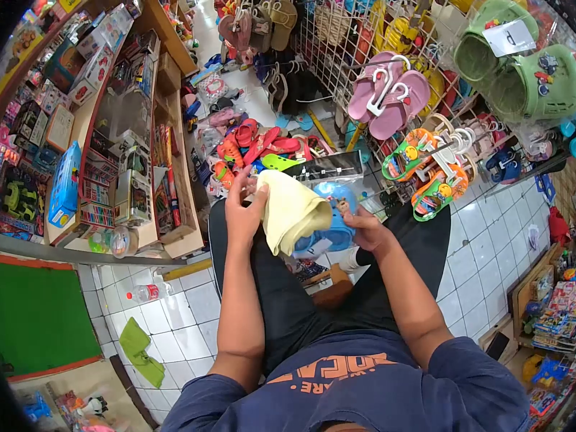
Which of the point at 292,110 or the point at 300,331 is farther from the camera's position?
the point at 292,110

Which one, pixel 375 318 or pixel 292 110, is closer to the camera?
pixel 375 318

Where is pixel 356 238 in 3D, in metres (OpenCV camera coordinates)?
(0.136, 0.045, 0.423)

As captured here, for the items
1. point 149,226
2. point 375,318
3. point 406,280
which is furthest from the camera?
point 149,226

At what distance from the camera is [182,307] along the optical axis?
105.6cm

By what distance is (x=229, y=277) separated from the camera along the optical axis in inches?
15.76

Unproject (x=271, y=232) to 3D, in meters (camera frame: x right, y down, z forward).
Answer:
(-0.030, 0.030, 0.397)

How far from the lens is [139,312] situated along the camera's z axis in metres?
1.069

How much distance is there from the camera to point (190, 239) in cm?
88.7

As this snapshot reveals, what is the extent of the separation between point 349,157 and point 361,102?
0.219 m

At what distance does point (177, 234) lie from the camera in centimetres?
87.2

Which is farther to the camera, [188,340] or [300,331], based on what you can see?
[188,340]

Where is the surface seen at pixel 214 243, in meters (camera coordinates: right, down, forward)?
(-0.179, 0.068, 0.512)

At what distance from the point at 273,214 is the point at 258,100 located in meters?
1.092

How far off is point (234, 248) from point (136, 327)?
1.174 m

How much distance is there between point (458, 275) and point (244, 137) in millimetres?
1357

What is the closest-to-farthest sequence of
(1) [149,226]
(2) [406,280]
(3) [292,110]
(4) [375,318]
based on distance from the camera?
(2) [406,280]
(4) [375,318]
(1) [149,226]
(3) [292,110]

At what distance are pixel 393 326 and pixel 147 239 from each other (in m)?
0.709

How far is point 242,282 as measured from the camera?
1.311 feet

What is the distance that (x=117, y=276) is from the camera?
1114 millimetres

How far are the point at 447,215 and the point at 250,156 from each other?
82.9cm

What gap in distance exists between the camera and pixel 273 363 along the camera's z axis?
1.280 ft

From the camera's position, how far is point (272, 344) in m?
0.407
